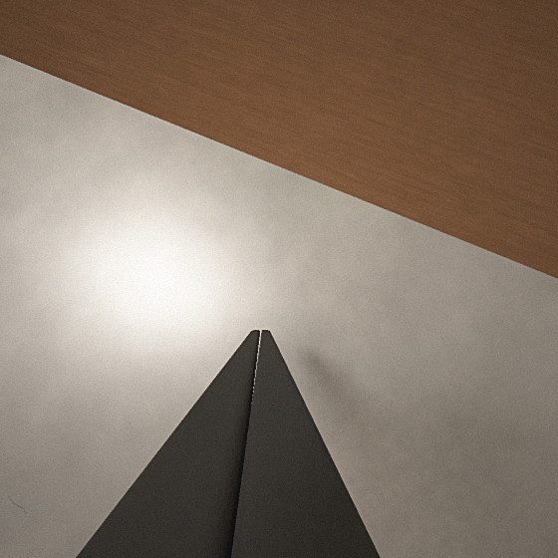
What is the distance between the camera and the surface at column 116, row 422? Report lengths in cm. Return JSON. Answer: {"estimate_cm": 15.0}
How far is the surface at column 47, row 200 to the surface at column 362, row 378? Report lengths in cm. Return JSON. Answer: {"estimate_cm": 25.9}
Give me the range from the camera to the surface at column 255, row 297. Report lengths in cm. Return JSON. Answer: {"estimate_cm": 16.8}
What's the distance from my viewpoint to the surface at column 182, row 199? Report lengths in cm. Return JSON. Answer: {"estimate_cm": 18.5}
